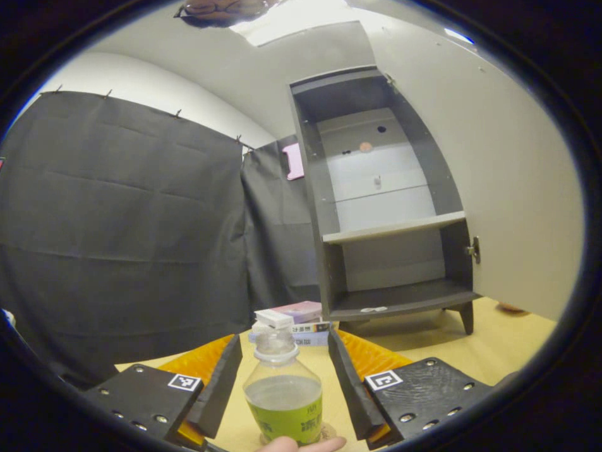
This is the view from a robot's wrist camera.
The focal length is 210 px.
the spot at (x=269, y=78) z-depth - 1.930 m.
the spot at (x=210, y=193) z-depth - 1.146 m.
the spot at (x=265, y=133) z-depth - 2.827 m.
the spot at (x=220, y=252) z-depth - 1.085 m.
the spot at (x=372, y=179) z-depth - 0.721 m.
